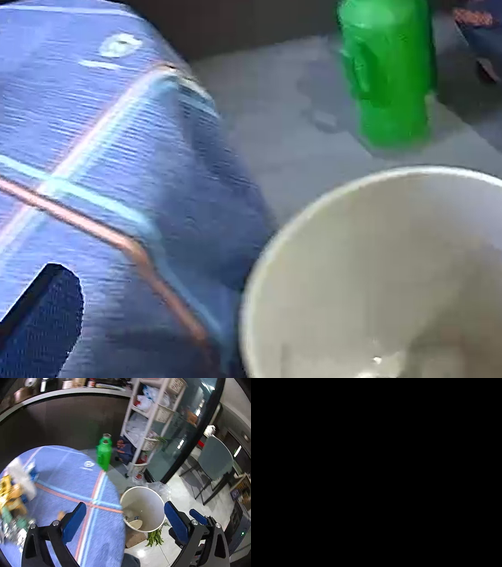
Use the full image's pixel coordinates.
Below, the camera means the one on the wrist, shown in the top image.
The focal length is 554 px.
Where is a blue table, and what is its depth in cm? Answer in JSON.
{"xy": [69, 145], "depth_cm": 29.9}
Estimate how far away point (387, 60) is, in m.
0.913
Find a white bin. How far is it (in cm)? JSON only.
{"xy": [412, 306], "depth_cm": 43.8}
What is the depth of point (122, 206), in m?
0.251
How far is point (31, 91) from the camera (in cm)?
36.0
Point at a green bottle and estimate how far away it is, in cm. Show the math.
Pixel: (389, 55)
Endpoints: (343, 63), (421, 42)
Span in the image = √((421 − 343)² + (63 − 42)²) = 81 px
True span ≈ 13.9 cm
Depth = focal length × true span / span in the image = 554 × 13.9 / 81 = 95.1 cm
